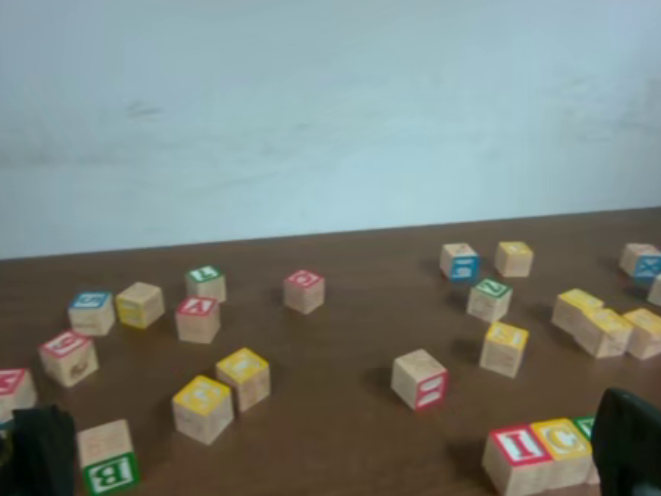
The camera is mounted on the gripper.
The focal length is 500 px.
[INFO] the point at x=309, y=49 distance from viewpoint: 56.2 cm
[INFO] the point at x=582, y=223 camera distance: 72.5 cm
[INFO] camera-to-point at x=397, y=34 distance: 57.9 cm
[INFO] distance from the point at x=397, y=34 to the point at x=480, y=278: 29.9 cm
